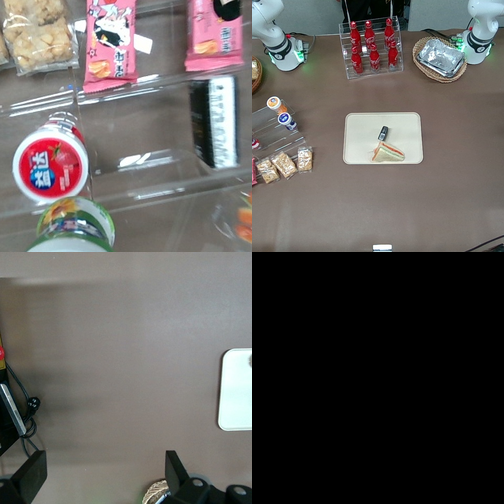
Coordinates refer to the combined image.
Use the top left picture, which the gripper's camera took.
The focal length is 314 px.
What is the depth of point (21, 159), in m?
0.224
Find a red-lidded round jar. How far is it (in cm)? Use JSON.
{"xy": [50, 163], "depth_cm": 22.5}
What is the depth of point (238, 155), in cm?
25.7
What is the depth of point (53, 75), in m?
0.366
